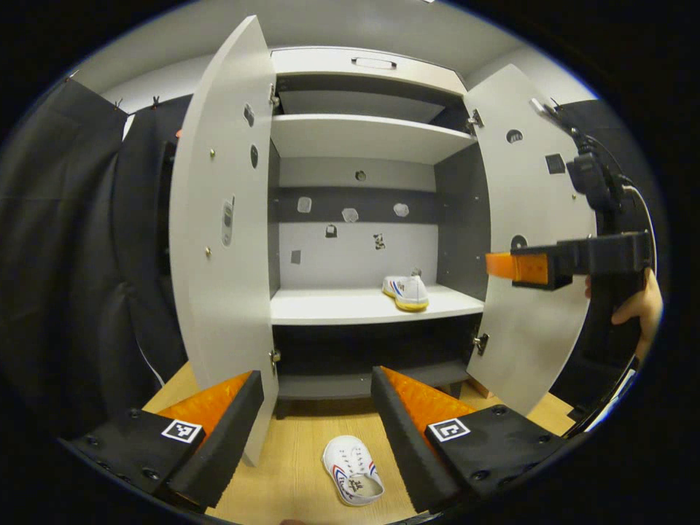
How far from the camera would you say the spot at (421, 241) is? 70.0 cm
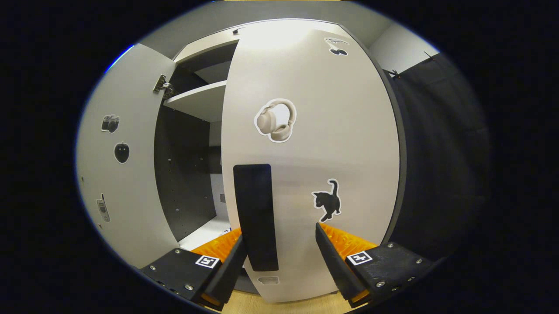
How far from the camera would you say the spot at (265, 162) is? 13.3 cm
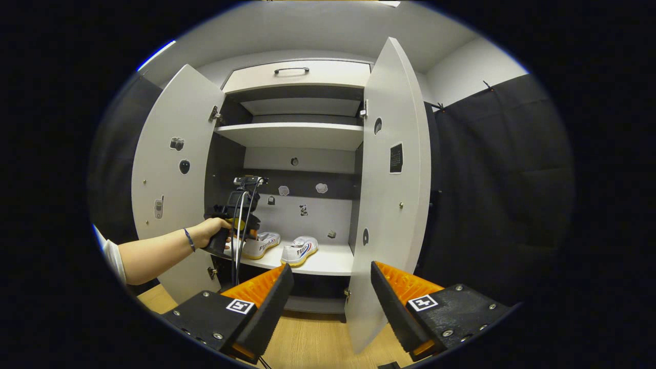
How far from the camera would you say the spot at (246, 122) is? 64.1 cm
